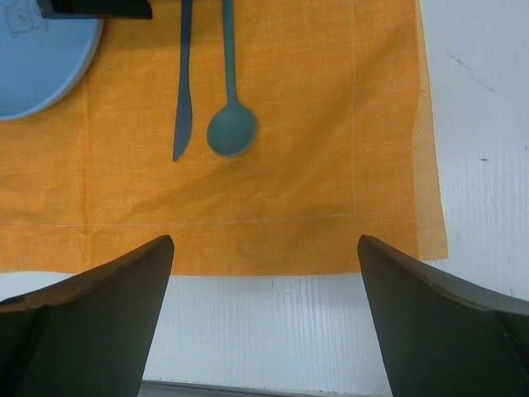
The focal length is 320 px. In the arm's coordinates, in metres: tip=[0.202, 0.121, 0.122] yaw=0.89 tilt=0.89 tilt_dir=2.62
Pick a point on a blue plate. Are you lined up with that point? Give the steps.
Blue plate: pixel (46, 54)
Spot straight below the gripper: (291, 223)
Error right in the picture: about -0.221 m
Error up in the picture: about 0.153 m
Picture right, in the arm's axes = (cos(yaw), sin(yaw)) = (cos(0.89), sin(0.89)) = (0.629, 0.777)
Picture up, in the arm's axes = (-sin(yaw), cos(yaw)) = (-0.777, 0.629)
Move = error right * picture right + error up * picture up = -0.221 * (0.629, 0.777) + 0.153 * (-0.777, 0.629) = (-0.258, -0.075) m
Goal = tip + move = (0.202, 0.121) + (-0.258, -0.075) = (-0.056, 0.046) m
Distance to move = sqrt((-0.258)^2 + (-0.075)^2) = 0.269 m
Lined up (within 0.02 m)? 0.269 >= 0.02, so no
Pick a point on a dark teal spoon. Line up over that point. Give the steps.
Dark teal spoon: pixel (232, 128)
Spot straight below the gripper: (291, 223)
Error right in the picture: about -0.047 m
Error up in the picture: about 0.077 m
Picture right, in the arm's axes = (cos(yaw), sin(yaw)) = (cos(0.89), sin(0.89)) = (0.629, 0.777)
Picture up, in the arm's axes = (-sin(yaw), cos(yaw)) = (-0.777, 0.629)
Move = error right * picture right + error up * picture up = -0.047 * (0.629, 0.777) + 0.077 * (-0.777, 0.629) = (-0.089, 0.012) m
Goal = tip + move = (0.202, 0.121) + (-0.089, 0.012) = (0.113, 0.133) m
Distance to move = sqrt((-0.089)^2 + 0.012^2) = 0.090 m
Lined up already (within 0.02 m)? 0.090 >= 0.02, so no
